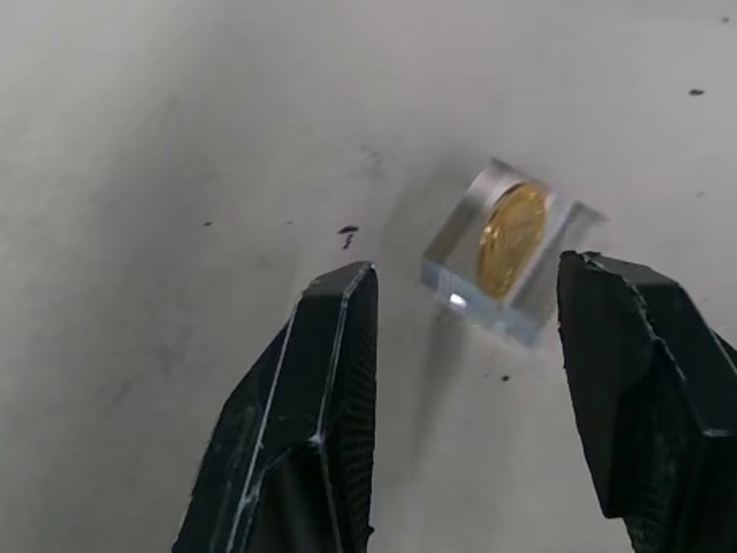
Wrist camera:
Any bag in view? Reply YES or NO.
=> NO
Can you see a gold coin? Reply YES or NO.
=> YES
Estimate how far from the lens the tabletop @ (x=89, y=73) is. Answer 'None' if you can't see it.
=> approximately 7 inches
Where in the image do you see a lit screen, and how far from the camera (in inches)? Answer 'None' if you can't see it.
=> None
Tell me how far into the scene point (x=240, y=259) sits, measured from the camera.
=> approximately 6 inches
